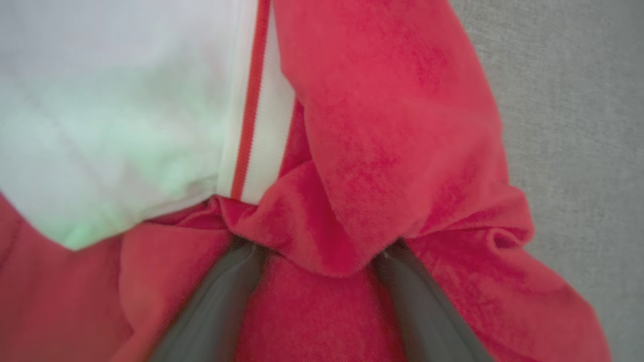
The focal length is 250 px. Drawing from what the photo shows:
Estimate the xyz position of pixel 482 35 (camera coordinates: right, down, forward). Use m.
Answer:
(0.070, -0.060, 0.104)

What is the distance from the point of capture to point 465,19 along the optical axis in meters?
0.103

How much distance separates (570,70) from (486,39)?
0.168 ft

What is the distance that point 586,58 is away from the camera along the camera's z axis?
0.117m

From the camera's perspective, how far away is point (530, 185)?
107mm

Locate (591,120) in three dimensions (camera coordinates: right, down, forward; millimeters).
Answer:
(134, -27, 116)

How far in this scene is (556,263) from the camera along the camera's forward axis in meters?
0.109

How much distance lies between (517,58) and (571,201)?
7.1cm

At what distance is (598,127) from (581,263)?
68mm

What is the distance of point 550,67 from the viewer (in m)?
0.111

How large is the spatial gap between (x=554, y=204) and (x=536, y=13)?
9.1 cm

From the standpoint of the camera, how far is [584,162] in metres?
0.114

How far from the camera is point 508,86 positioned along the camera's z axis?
0.347 feet

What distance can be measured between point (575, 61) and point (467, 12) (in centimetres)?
6.5

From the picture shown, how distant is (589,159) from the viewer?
0.376ft

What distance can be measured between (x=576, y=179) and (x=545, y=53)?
6.2 centimetres

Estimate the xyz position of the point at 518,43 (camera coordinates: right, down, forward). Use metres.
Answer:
(0.090, -0.060, 0.108)

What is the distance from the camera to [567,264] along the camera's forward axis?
0.111 metres
